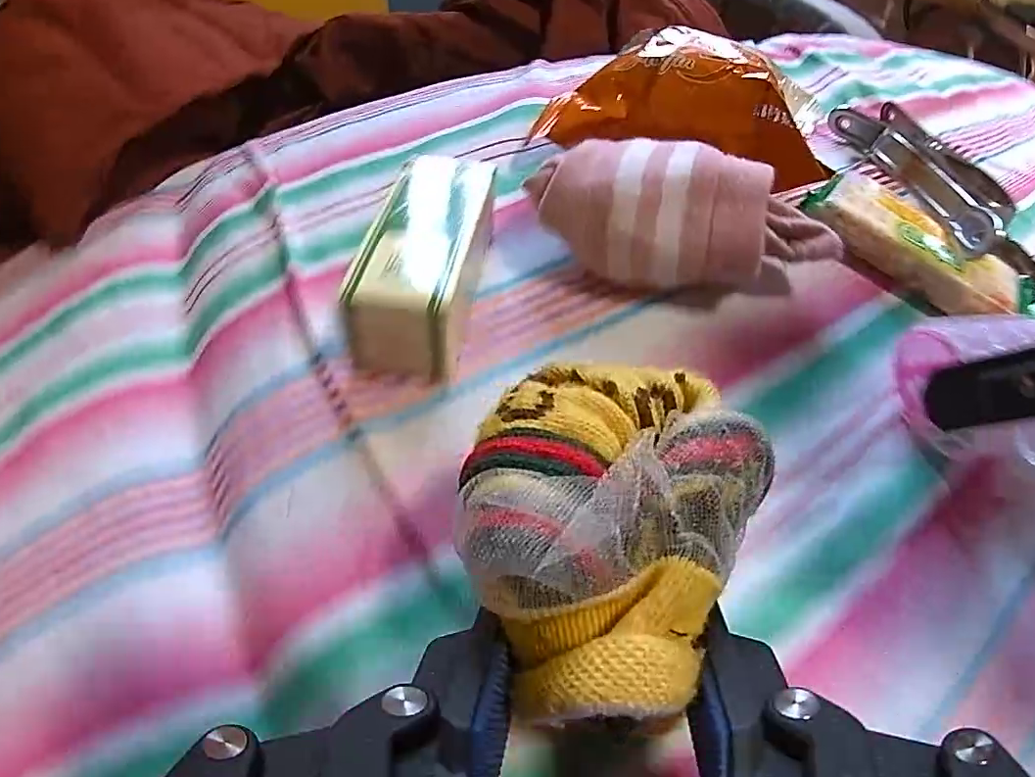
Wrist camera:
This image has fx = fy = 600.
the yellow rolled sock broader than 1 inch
yes
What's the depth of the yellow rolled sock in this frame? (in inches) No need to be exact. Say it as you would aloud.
four inches
